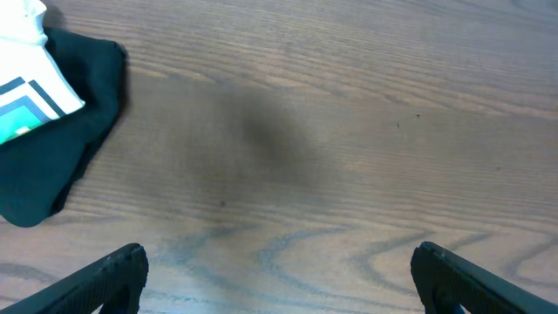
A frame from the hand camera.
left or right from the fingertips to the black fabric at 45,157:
Left.
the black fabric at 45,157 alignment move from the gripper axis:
Left 23 cm, then down 5 cm.
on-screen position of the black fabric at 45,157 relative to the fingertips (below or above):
Above.
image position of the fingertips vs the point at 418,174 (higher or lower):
Lower.
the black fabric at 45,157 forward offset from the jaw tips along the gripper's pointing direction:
17 cm.
